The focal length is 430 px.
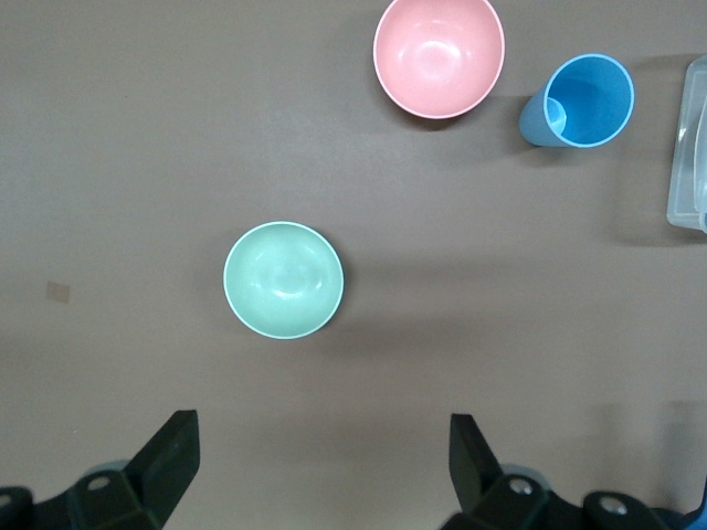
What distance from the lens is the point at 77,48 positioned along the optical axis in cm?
49.4

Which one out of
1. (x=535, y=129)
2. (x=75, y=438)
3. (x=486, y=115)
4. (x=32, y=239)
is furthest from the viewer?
(x=75, y=438)

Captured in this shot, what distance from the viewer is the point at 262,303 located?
1.703 feet

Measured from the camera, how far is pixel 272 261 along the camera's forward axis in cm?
51.8

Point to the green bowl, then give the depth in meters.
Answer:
(284, 279), 0.526 meters

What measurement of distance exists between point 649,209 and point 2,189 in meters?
0.788

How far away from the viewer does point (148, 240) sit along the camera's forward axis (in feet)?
1.737

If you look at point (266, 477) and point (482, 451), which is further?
point (266, 477)

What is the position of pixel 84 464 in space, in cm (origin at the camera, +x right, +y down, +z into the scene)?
(-37.3, 27.1, 58.1)

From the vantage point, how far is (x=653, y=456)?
560mm

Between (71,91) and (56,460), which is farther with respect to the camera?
(56,460)

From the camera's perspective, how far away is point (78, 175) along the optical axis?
0.517 metres

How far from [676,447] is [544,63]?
20.45 inches

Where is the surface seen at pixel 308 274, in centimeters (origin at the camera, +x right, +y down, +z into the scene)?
(-5.8, 0.9, 52.3)

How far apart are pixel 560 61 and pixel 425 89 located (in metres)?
0.160

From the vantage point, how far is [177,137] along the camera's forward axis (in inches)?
20.00

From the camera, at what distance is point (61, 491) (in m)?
0.588

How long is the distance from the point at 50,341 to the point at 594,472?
740 millimetres
